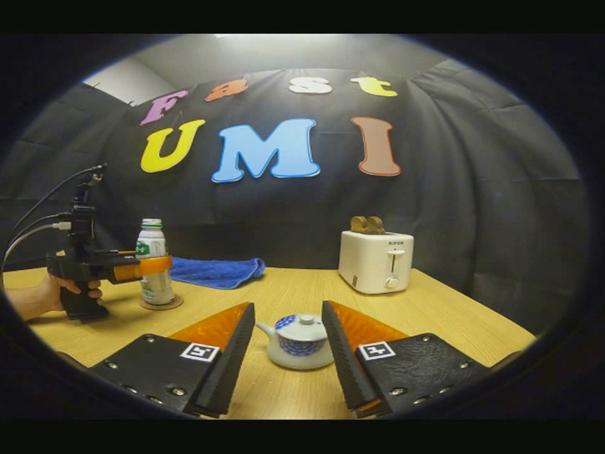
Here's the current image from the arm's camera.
| distance between the point at (317, 277) and the point at (351, 198) (centimetres) | 30 |
| the point at (374, 109) observed depth (centimetres) | 63 |
| viewer distance to the point at (396, 219) (centimetres) | 62 |
